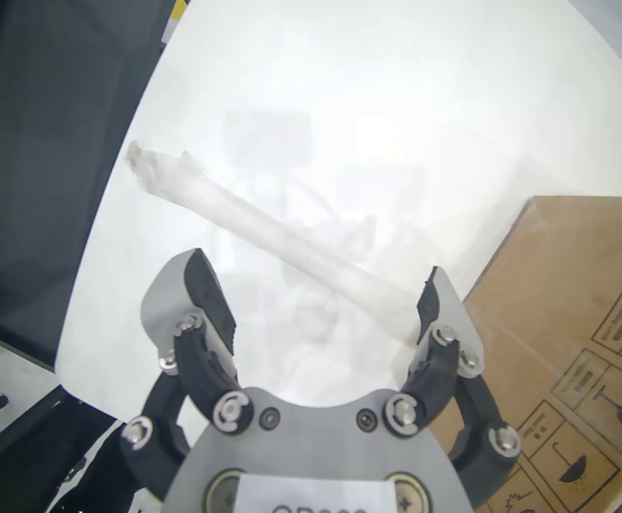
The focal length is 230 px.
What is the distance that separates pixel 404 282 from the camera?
0.715 feet

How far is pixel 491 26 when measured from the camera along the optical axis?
171mm

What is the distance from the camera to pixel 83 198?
0.898 ft

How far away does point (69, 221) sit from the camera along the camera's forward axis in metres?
0.259

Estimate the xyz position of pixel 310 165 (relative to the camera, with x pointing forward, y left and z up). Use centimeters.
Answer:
(19.4, 0.6, 7.6)

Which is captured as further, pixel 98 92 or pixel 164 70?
pixel 98 92

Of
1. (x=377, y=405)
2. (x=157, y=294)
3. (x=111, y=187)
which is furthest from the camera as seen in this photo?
(x=111, y=187)

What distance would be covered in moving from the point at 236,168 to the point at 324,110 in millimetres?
86

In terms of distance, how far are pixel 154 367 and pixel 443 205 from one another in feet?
1.065

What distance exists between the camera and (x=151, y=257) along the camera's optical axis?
0.208 metres

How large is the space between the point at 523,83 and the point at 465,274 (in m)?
0.174

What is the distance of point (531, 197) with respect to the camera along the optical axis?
0.656 feet

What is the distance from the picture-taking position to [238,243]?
8.15 inches

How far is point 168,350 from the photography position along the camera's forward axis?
0.254 ft

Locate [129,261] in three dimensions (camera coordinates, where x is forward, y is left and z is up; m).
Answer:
(0.209, 0.175, -0.005)

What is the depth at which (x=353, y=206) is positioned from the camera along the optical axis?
0.663 ft

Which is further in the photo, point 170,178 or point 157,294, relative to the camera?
point 170,178

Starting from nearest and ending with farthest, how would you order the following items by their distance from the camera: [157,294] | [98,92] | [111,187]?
[157,294] → [111,187] → [98,92]

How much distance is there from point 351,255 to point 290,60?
16.6 cm

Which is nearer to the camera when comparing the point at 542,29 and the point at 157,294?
the point at 157,294

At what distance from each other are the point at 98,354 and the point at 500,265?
1.325 feet

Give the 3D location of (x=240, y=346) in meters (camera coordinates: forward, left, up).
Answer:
(0.229, 0.077, -0.089)

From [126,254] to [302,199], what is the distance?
17.2cm
